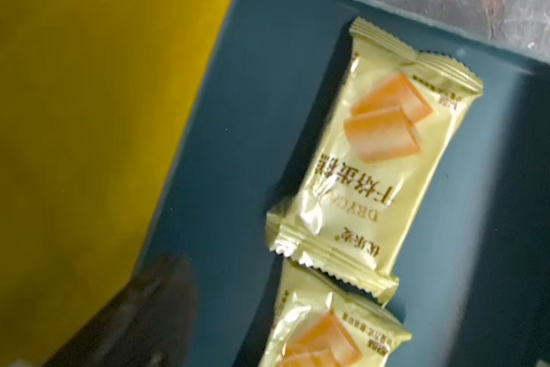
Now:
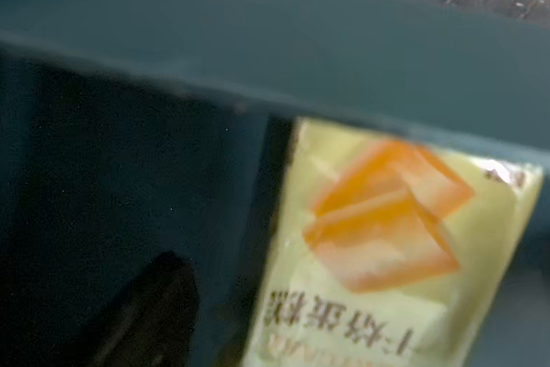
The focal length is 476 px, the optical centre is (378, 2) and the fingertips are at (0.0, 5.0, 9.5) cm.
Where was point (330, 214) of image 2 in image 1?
[359, 115]
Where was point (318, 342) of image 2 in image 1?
[339, 191]
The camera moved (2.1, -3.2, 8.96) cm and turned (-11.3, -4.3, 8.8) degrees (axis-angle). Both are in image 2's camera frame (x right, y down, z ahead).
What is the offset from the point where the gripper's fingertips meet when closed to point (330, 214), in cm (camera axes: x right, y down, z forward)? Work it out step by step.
In image 1: (359, 115)
Lens distortion: small
Without the rotation = (359, 115) rotated by (11.3, 4.3, -8.8) degrees = (405, 18)
Parallax in y = 18 - 214 = -196 px
Pixels from centre = 18 - 2 = 16 px
Depth = (focal length * move down - pixels from centre * move ahead) / parallax = (476 * (-3.2) - 16 * 8.96) / (-196) = (-1523.2 - 143.36) / (-196) = -1666.56 / (-196) = 8.5 cm
Right of the camera ≈ -0.9 cm
Down from the camera ≈ 3.5 cm
Offset = (right, down, depth) - fingertips = (-0.9, 3.5, 8.5) - (0.0, 5.0, 9.5) = (-0.9, -1.5, -1.0) cm
If I closed now, would that point be between the fingertips? no
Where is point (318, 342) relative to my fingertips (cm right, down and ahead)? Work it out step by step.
In image 1: (339, 191)
Lens distortion: small
Without the rotation = (339, 191) rotated by (11.3, 4.3, -8.8) degrees = (397, 90)
Parallax in y = 90 - 342 = -252 px
Pixels from centre = 90 - 2 = 88 px
Depth = (focal length * move down - pixels from centre * move ahead) / parallax = (476 * (-3.2) - 88 * 8.96) / (-252) = (-1523.2 - 788.48) / (-252) = -2311.68 / (-252) = 9.2 cm
Right of the camera ≈ -1.2 cm
Down from the camera ≈ 6.1 cm
Offset = (right, down, depth) - fingertips = (-1.2, 6.1, 9.2) - (0.0, 5.0, 9.5) = (-1.2, 1.1, -0.3) cm
If I closed now, would that point be between the fingertips? yes
